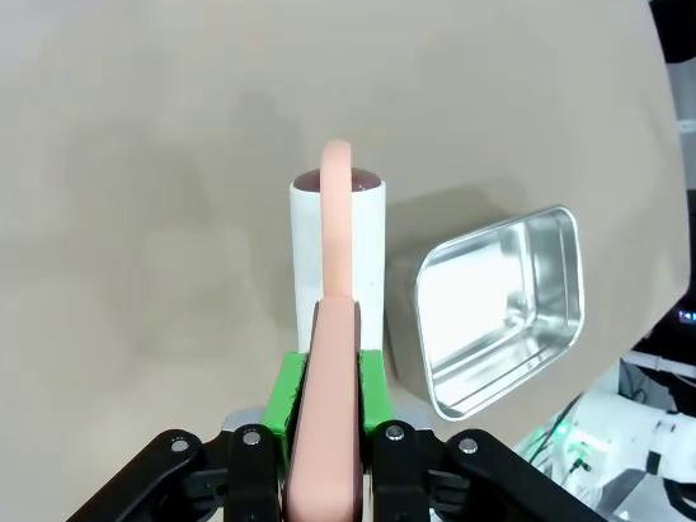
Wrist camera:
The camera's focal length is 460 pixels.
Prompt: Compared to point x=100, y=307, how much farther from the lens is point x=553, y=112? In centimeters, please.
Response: 19.4 centimeters

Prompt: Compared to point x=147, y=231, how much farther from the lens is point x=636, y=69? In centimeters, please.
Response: 29.6 centimeters

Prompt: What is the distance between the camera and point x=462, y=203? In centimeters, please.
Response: 37.3 centimeters

